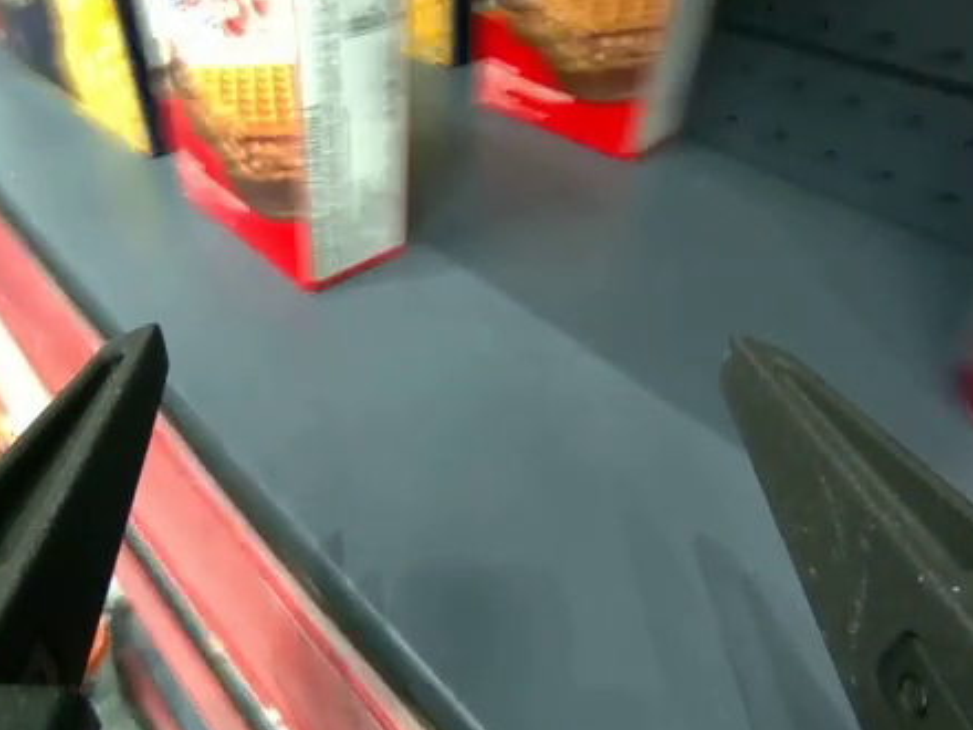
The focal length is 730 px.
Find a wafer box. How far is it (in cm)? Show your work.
Pixel: (589, 40)
Edge pixels: (476, 66), (695, 66)
Apparent span = 695 - 476 = 219 px
Actual span ≈ 10.7 cm
Distance from the camera = focal length * actual span / apparent span = 730 * 10.7 / 219 = 35.7 cm
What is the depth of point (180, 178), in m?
0.331
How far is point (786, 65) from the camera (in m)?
0.321
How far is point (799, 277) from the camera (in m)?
0.287
